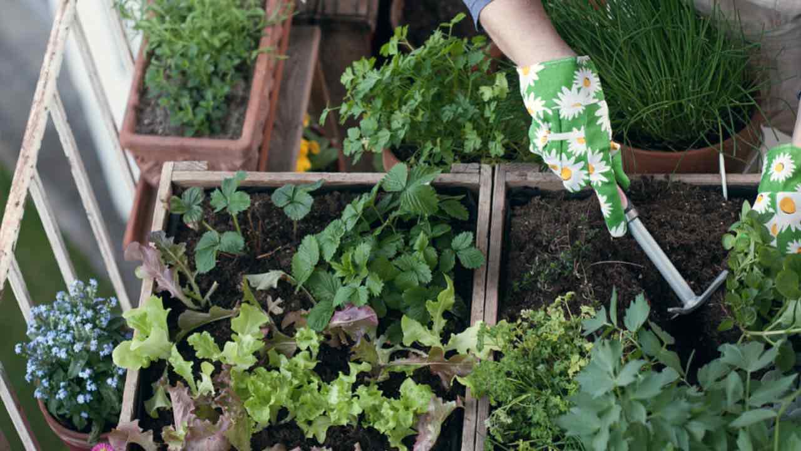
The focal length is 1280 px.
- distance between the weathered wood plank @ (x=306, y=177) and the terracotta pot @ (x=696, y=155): 0.5 m
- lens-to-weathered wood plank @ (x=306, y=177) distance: 1.6 m
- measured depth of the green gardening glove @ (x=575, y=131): 1.4 m
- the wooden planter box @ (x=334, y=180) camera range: 1.6 m
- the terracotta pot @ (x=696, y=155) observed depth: 1.6 m
